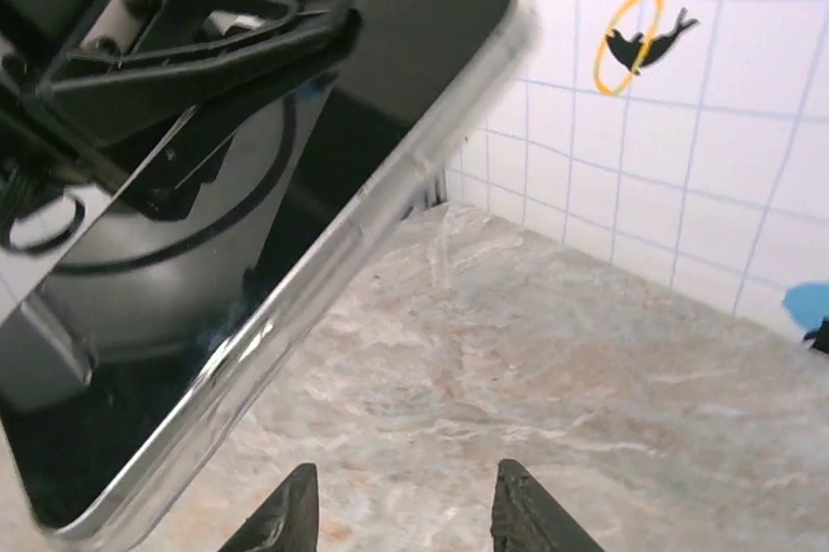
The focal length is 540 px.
Q: L/R offset to the phone case at (142, 491) from the tips (cm)?
A: It's 5 cm to the left.
Q: What's the depth to the phone case at (142, 491) (cm)?
A: Close to 10 cm.
